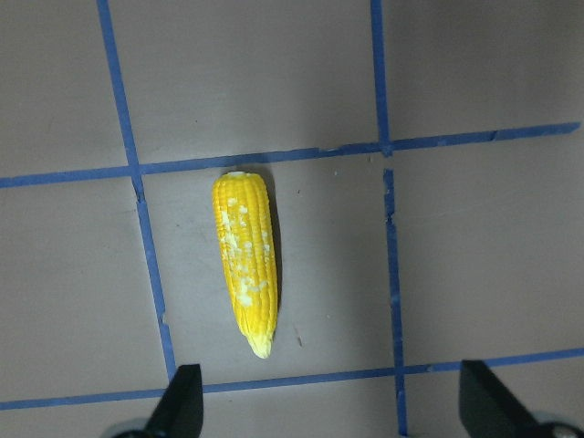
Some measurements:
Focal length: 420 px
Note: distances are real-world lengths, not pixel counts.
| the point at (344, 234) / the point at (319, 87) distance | 14.1 cm |
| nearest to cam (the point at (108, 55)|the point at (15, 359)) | the point at (108, 55) |
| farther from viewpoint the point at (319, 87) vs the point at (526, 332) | the point at (526, 332) |
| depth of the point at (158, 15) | 36.7 cm |
